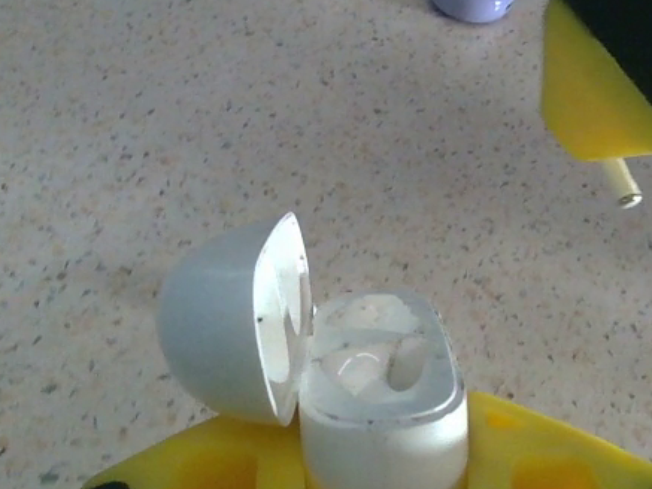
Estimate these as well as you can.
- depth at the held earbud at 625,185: 0.127 meters
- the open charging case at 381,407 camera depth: 0.065 meters
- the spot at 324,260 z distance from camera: 0.218 meters
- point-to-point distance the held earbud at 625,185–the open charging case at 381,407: 0.094 meters
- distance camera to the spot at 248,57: 0.288 meters
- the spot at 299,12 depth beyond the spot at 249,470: 0.244 meters
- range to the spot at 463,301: 0.211 meters
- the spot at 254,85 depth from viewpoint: 0.275 meters
